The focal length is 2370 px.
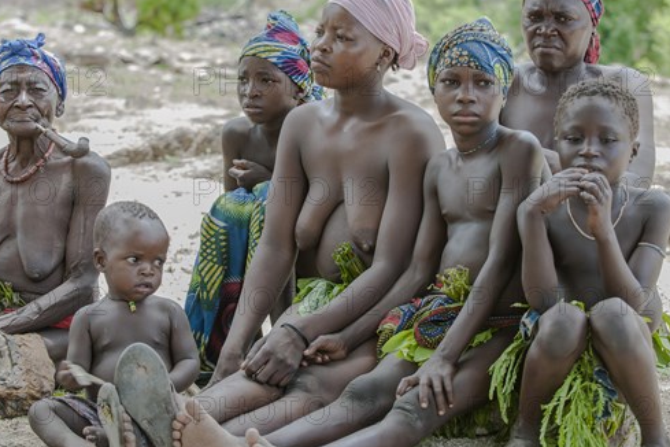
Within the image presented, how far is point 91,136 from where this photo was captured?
17.6 meters

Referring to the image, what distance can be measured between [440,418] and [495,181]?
0.86 m

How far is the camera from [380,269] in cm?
784

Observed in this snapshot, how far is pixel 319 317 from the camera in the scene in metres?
7.68

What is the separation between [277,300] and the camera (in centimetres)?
869

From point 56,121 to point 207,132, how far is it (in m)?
2.05

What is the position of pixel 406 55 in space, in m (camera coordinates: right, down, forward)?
(0.25, -0.59, 8.38)

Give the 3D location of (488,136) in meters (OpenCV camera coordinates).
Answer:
(0.50, -0.28, 7.74)

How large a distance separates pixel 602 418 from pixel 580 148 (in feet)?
2.66

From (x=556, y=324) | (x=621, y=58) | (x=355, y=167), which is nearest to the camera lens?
(x=556, y=324)

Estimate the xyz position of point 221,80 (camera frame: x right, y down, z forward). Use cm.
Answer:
(-111, -140, 2322)

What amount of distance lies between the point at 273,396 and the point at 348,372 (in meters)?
0.30

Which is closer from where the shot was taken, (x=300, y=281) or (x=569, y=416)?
(x=569, y=416)

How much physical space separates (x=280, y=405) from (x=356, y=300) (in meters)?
0.60

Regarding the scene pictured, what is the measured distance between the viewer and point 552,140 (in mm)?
9011

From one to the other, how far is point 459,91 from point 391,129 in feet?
1.86

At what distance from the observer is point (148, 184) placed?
49.3 ft

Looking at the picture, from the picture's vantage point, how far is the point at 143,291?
25.4ft

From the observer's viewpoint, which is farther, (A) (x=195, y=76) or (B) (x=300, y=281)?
(A) (x=195, y=76)

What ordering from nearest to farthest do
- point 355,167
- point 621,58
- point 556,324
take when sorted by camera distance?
point 556,324 → point 355,167 → point 621,58

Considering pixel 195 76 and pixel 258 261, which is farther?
pixel 195 76

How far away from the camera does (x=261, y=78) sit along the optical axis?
9.13m

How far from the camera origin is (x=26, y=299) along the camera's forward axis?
883 cm
